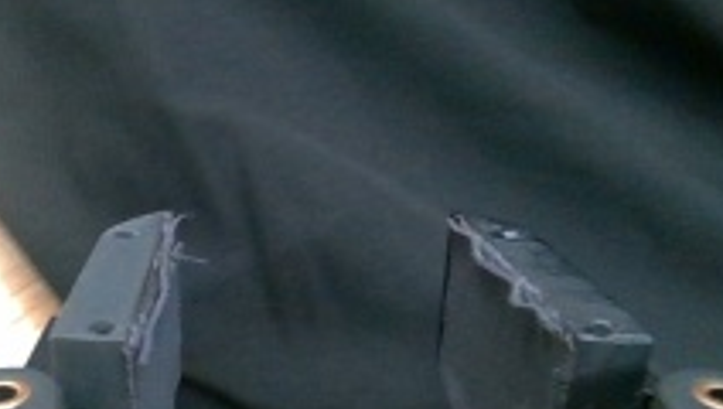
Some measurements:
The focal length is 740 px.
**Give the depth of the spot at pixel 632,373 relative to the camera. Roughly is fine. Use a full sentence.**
The spot at pixel 632,373 lies at roughly 78 millimetres from the camera.

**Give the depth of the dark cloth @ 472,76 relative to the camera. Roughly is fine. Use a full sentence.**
The dark cloth @ 472,76 lies at roughly 217 millimetres from the camera.

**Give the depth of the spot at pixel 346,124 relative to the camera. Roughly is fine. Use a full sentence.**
The spot at pixel 346,124 lies at roughly 201 millimetres from the camera.

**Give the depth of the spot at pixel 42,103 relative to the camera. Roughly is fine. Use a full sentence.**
The spot at pixel 42,103 lies at roughly 174 millimetres from the camera.

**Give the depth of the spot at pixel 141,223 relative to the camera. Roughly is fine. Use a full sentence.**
The spot at pixel 141,223 lies at roughly 99 millimetres from the camera.

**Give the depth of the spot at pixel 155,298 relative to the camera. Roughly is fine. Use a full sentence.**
The spot at pixel 155,298 lies at roughly 86 millimetres from the camera.

